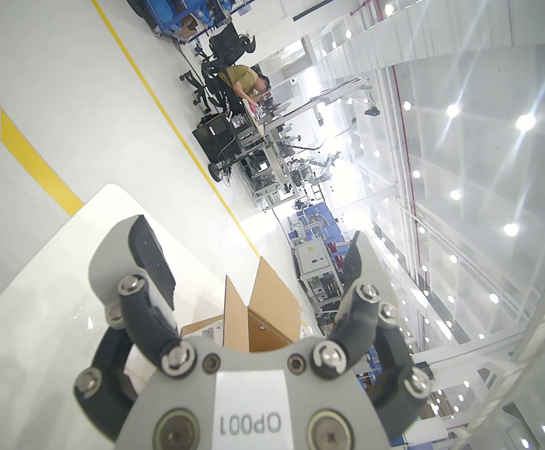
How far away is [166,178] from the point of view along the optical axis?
6.042ft

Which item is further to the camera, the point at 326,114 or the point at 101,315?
the point at 326,114

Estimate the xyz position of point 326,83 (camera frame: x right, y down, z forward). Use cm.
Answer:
(211.1, -429.6, 617.4)

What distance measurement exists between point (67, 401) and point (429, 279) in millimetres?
8492

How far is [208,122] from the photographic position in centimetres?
278.2

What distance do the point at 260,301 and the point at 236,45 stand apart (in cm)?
346.5

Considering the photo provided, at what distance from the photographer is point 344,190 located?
22.774 feet

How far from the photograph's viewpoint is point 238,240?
283.3cm

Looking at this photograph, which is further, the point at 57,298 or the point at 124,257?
the point at 57,298

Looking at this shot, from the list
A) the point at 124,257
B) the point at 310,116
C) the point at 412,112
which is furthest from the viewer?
the point at 310,116

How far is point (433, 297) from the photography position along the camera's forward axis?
6.178 m

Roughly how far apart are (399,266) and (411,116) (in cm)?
484.1

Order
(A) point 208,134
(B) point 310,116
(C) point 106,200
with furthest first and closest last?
(B) point 310,116
(A) point 208,134
(C) point 106,200

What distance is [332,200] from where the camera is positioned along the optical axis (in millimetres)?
6832

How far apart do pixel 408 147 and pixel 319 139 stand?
2.484 meters

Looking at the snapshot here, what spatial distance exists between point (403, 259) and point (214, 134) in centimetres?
738.5

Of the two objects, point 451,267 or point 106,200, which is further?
point 451,267

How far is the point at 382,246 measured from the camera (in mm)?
7202

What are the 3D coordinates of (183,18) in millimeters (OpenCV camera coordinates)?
(-1129, -3047, 2834)

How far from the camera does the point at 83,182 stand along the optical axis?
1.080m

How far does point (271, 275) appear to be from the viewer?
54.9 centimetres

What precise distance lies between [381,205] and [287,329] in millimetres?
7640

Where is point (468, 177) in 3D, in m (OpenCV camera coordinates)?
(4.318, -0.904, 3.914)
